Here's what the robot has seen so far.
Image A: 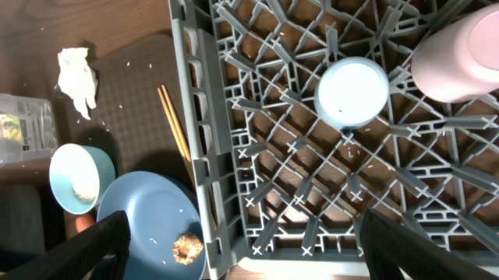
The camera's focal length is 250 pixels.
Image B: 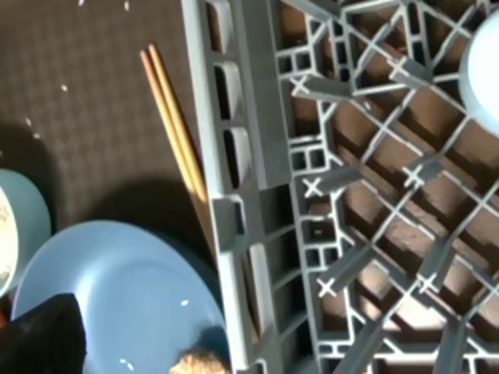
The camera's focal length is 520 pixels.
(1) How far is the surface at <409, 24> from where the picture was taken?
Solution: 31 cm
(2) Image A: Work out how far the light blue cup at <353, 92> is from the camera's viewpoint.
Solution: 21 cm
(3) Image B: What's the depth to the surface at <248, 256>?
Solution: 32 cm
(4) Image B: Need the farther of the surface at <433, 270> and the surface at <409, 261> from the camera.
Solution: the surface at <409, 261>
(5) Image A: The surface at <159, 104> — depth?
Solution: 41 cm
